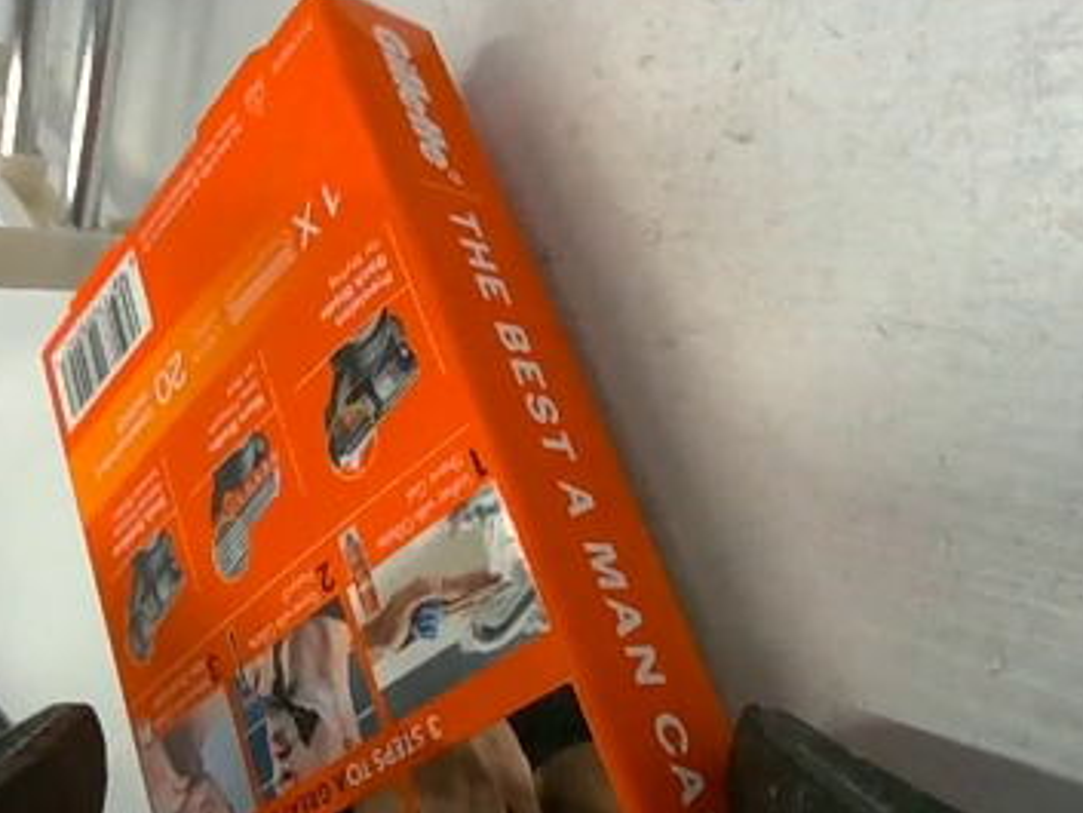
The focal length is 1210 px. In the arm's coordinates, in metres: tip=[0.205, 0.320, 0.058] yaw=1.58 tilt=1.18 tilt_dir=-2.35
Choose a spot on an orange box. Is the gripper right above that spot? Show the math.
Orange box: at (424, 707)
Going straight down, the gripper lands at: (466, 706)
Error right in the picture ≈ -0.007 m
Error up in the picture ≈ -0.002 m
Picture right, in the arm's axes = (cos(yaw), sin(yaw)) = (cos(1.58), sin(1.58)) = (-0.009, 1.000)
Picture up, in the arm's axes = (-sin(yaw), cos(yaw)) = (-1.000, -0.009)
Move = error right × picture right + error up × picture up = -0.007 × (-0.009, 1.000) + (-0.002) × (-1.000, -0.009) = (0.002, -0.007) m
Goal = tip + move = (0.205, 0.320) + (0.002, -0.007) = (0.207, 0.313) m
Length of the move = √(0.002² + (-0.007)²) = 0.007 m
Lined up (within 0.02 m)? 0.007 < 0.02, so yes
